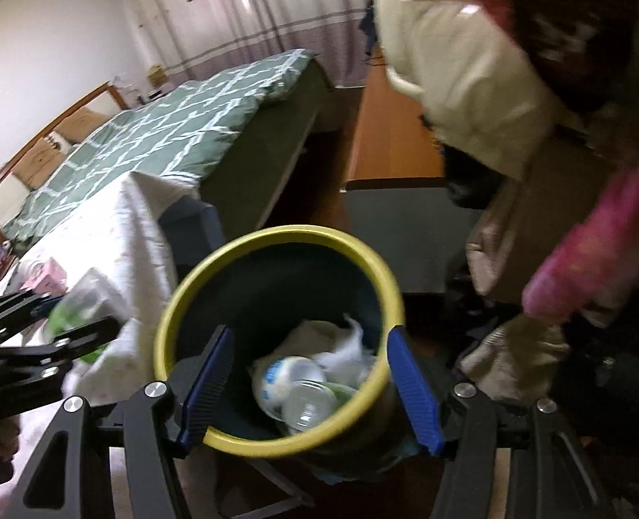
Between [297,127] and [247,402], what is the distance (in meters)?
1.368

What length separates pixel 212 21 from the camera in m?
2.087

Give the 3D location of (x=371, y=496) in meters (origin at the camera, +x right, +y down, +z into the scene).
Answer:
(0.143, 0.627, 0.598)

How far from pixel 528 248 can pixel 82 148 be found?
263.0 centimetres

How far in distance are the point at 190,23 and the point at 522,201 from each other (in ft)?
11.032

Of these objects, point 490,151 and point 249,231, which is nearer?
point 490,151

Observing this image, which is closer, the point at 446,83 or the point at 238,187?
the point at 446,83

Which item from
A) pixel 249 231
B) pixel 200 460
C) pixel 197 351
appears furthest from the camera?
pixel 249 231

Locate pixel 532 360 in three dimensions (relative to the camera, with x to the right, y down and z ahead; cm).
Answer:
(25.0, 11.8, 26.9)

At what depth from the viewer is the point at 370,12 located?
1.492 metres

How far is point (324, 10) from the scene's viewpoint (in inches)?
75.96

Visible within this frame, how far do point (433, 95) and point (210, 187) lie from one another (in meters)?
0.779

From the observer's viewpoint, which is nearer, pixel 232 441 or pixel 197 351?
pixel 232 441

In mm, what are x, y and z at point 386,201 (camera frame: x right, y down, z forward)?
(131, -113, 566)

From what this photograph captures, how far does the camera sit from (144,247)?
0.350 m

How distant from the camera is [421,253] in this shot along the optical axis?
65.0 cm

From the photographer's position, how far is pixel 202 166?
31.38 inches

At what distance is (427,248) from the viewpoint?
2.074ft

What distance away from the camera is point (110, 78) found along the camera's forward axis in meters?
2.107

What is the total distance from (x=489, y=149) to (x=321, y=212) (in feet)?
4.293

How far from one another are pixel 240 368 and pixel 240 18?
119.47 inches

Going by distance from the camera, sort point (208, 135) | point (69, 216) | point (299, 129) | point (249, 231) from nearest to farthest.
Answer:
1. point (69, 216)
2. point (208, 135)
3. point (249, 231)
4. point (299, 129)

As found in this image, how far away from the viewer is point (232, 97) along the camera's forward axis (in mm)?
1177
